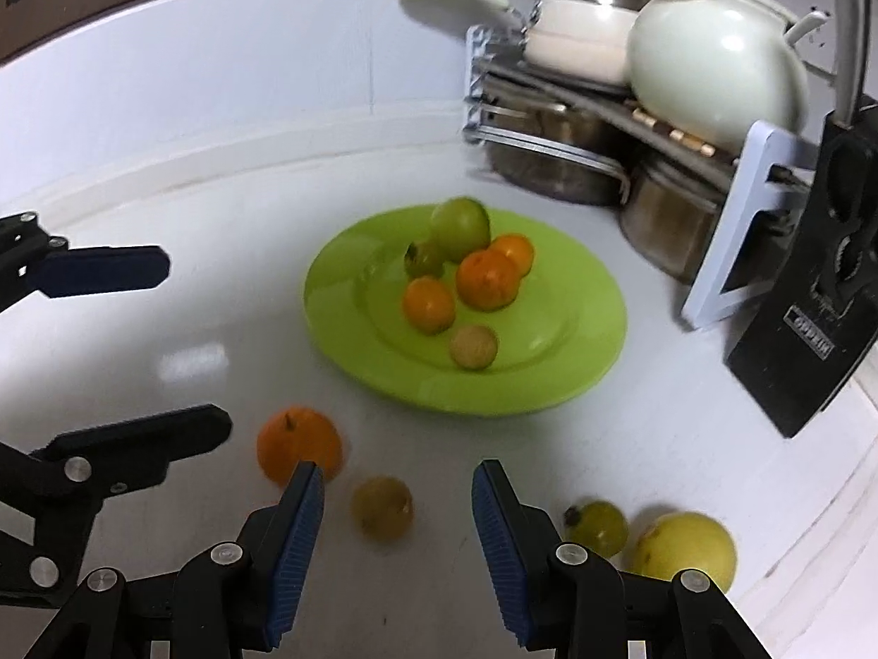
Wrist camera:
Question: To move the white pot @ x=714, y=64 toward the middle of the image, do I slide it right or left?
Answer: left

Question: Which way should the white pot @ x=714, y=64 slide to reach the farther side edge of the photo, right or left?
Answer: left

